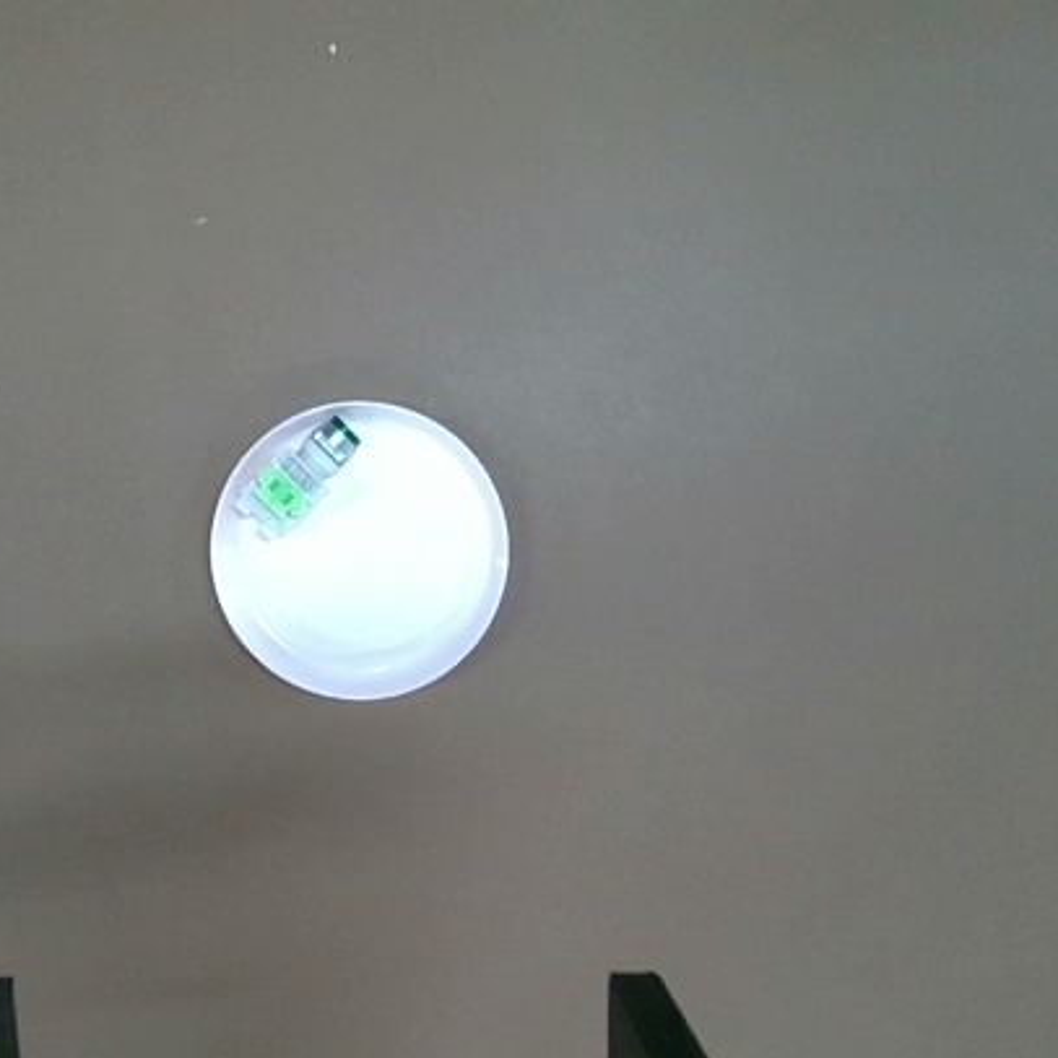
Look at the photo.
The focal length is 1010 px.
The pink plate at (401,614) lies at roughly 64.3 cm from the camera.
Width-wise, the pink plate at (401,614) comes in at 18.5 cm.
